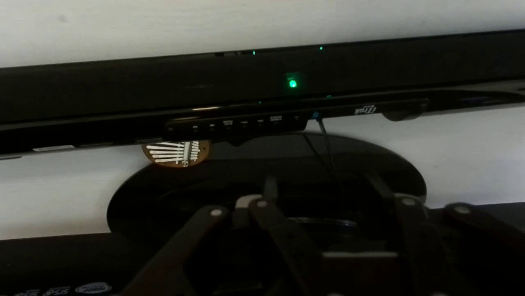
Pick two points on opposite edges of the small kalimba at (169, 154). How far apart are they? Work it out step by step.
True span ≈ 6.4 cm
Edges: (146, 156), (208, 153)
Span in pixels = sqrt((208 - 146)^2 + (156 - 153)^2) = 62 px
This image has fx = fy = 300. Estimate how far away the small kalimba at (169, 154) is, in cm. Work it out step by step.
Depth = focal length * true span / span in pixels = 300 * 6.4 / 62 = 31.0 cm
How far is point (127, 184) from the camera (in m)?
0.34
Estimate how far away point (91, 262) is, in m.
0.29
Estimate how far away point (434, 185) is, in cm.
40.2
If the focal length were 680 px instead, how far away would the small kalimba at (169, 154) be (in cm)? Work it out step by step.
Depth = focal length * true span / span in pixels = 680 * 6.4 / 62 = 70.2 cm
